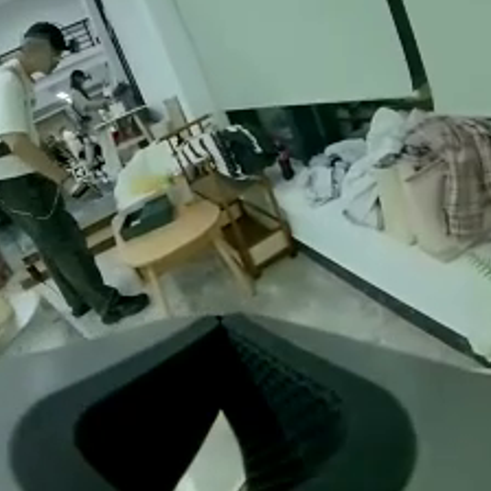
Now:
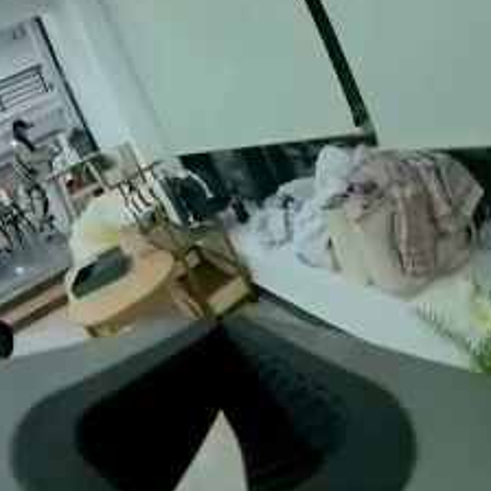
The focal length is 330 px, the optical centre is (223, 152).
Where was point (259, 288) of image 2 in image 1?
[299, 243]
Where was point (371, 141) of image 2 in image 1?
[427, 106]
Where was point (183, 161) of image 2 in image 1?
[230, 116]
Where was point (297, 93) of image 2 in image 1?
[353, 53]
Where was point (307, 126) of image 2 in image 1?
[361, 87]
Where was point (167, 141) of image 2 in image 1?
[215, 96]
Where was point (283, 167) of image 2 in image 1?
[332, 127]
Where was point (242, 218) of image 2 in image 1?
[287, 174]
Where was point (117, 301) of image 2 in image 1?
[162, 246]
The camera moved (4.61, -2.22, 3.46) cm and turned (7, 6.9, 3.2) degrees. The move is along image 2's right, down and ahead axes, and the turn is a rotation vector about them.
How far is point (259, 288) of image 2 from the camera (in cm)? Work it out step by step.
In image 1: (299, 243)
Lens distortion: too large to triangulate
Depth ≈ 163.7 cm
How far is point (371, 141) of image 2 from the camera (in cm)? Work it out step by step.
In image 1: (427, 106)
Lens distortion: too large to triangulate
Depth ≈ 96.6 cm
